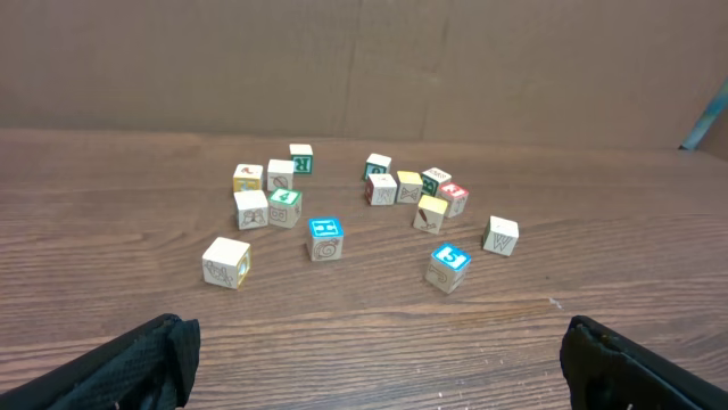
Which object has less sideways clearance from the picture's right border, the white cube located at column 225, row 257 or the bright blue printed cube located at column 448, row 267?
the bright blue printed cube
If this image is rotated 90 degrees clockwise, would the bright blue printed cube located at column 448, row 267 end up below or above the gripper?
below
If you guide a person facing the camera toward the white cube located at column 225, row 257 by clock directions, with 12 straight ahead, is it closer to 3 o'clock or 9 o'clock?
3 o'clock
